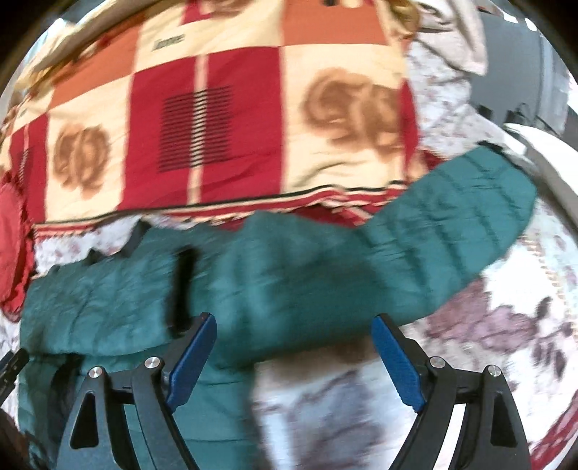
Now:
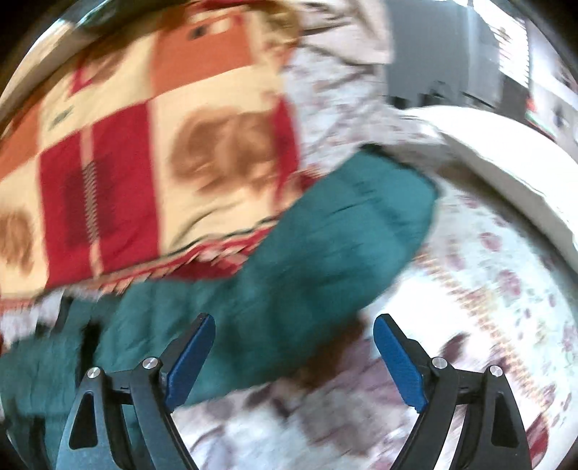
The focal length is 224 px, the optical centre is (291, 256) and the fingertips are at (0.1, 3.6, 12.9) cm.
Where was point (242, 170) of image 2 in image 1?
[371, 134]
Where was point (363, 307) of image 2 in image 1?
[486, 265]
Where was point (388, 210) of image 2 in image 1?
[506, 196]
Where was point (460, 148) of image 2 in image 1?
[545, 165]
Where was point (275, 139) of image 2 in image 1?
[399, 115]
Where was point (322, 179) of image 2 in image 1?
[452, 159]
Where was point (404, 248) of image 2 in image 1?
[516, 227]
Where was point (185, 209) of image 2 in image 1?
[313, 155]
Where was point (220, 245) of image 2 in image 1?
[346, 196]
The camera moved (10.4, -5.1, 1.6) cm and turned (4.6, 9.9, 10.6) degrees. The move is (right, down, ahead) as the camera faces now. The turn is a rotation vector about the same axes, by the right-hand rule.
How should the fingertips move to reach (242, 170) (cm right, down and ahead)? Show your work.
Same point in image 1: (371, 134)
Lens distortion: too large to triangulate
Depth ≈ 29.6 cm
Right of the camera ≈ -7.0 cm
Down from the camera ≈ -12.2 cm
Offset = (right, down, depth) - fingertips = (-7.0, -12.2, 29.6) - (0.1, 3.6, 12.9) = (-7.1, -15.8, 16.7) cm
Between the fingers? no
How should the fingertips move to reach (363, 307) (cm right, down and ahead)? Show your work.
Same point in image 1: (486, 265)
Lens distortion: too large to triangulate
Depth ≈ 18.0 cm
Right of the camera ≈ 6.1 cm
Down from the camera ≈ 4.3 cm
Offset = (right, down, depth) - fingertips = (6.1, 4.3, 18.0) - (0.1, 3.6, 12.9) = (6.0, 0.7, 5.1) cm
Between the fingers? no
